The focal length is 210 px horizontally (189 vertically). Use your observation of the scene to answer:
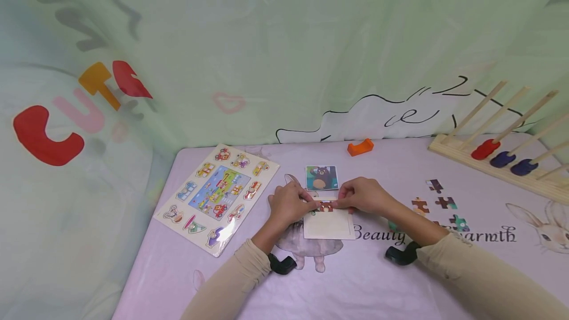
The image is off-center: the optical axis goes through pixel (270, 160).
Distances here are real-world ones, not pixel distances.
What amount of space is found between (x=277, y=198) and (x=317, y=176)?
0.147 metres

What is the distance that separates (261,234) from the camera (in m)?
0.408

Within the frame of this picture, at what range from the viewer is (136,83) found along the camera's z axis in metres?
0.486

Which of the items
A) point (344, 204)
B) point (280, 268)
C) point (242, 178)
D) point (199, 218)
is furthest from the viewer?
point (242, 178)

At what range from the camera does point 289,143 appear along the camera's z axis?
25.98 inches

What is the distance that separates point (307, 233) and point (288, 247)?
53mm

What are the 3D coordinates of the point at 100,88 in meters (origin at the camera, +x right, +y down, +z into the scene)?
(-0.341, -0.161, 0.425)

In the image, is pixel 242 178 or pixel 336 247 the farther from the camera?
pixel 242 178

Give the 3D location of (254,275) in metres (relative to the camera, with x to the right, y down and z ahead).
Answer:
(-0.032, 0.230, 0.386)

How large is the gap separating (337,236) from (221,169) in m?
0.362

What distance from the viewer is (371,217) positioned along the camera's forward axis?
1.584 feet

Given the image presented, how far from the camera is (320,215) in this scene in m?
0.502

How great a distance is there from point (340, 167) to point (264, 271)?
0.334m

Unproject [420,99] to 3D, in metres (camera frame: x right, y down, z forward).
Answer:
(0.321, -0.146, 0.457)

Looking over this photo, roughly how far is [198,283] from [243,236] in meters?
0.137

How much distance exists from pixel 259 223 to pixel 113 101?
1.444ft

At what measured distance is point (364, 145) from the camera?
0.574 m

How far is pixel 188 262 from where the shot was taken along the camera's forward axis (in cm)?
48.0

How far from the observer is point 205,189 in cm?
58.8

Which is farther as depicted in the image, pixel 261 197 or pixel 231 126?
pixel 231 126

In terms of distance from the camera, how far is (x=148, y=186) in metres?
0.564

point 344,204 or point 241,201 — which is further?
point 241,201

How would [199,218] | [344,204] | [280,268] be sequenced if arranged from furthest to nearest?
[199,218] → [344,204] → [280,268]
